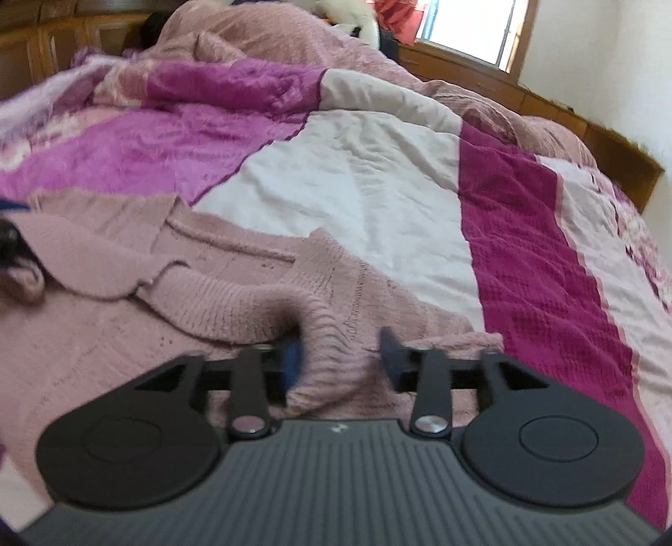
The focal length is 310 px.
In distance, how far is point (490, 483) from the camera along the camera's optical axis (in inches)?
1.51

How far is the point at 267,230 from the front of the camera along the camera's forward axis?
10.54 inches

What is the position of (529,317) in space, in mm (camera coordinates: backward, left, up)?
(-226, -159, -48)

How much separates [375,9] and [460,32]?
0.80 m

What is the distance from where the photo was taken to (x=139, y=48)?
101.4cm

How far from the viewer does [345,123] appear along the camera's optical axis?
50.2 centimetres

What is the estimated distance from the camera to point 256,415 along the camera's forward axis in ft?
0.20

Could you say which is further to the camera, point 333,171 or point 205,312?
point 333,171

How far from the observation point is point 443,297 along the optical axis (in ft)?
0.79

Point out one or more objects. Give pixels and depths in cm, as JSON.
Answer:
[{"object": "sweater", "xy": [146, 337], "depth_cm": 12.8}]

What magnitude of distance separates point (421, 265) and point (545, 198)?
0.31 metres

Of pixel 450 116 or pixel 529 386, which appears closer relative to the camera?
pixel 529 386

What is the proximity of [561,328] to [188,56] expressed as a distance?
1.01 m

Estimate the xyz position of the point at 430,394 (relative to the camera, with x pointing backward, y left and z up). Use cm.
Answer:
(-6.8, -2.1, -3.2)

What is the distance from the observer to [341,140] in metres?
0.47

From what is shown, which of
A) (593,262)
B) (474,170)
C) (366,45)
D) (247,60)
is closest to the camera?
(593,262)

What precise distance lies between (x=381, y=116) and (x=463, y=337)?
0.43 meters

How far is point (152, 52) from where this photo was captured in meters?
0.67
